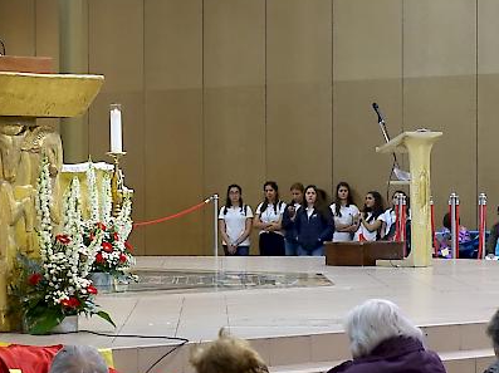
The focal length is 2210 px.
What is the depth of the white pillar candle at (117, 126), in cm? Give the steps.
Edge pixels: (117, 104), (116, 154)
Actual span ≈ 36.8 cm
Span in pixels = √((117 - 116)² + (154 - 104)²) = 50 px
Depth = focal length × actual span / span in pixels = 2210 × 36.8 / 50 = 1626.6 cm
